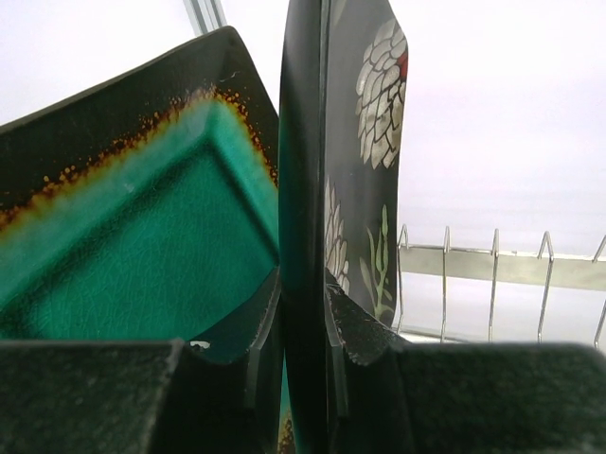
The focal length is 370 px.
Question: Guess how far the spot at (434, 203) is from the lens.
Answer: 47.8 centimetres

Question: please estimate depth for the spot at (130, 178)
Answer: 14.0 centimetres

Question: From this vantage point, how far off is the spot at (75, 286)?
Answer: 12.2 centimetres

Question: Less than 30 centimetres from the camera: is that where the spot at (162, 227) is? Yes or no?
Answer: yes

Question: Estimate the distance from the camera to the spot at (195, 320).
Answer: 16.3 centimetres

